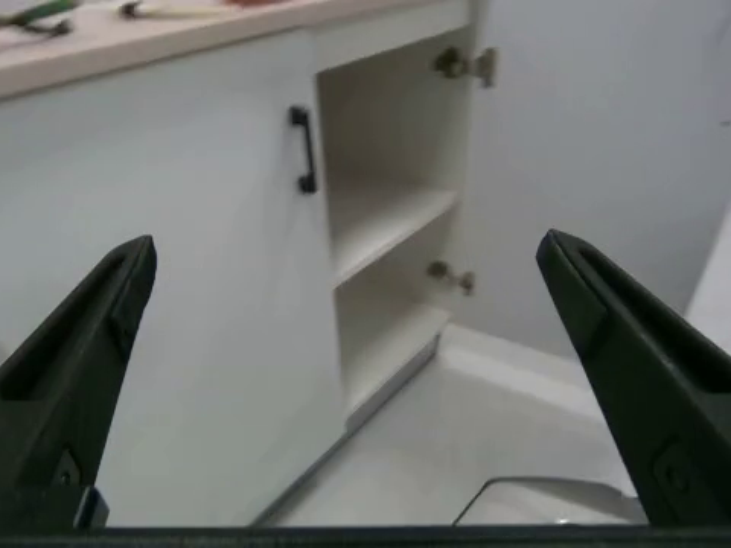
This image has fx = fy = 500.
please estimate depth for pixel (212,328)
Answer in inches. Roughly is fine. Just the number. 22
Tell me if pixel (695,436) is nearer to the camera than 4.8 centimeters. No
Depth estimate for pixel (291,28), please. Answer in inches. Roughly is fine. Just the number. 20
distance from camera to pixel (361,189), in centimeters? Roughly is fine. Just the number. 100
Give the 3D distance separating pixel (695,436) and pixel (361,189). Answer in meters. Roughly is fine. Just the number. 0.94
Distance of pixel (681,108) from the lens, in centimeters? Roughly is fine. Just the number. 73
